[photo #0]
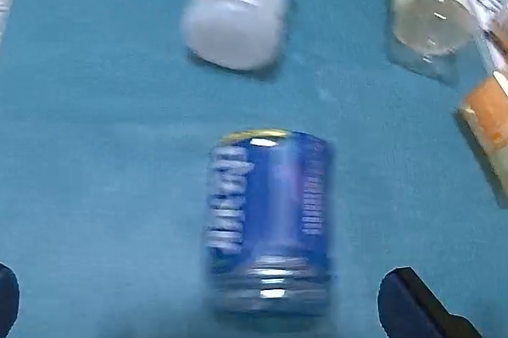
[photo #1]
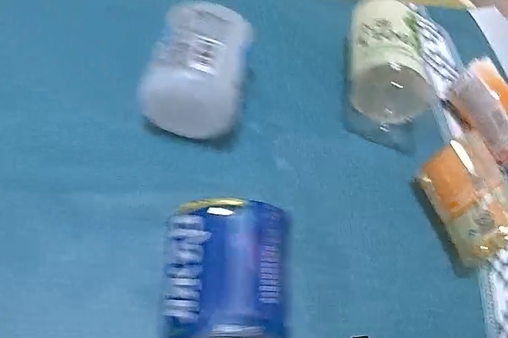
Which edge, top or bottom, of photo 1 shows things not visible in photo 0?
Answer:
top
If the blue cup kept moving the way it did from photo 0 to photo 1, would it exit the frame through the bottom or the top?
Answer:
the bottom
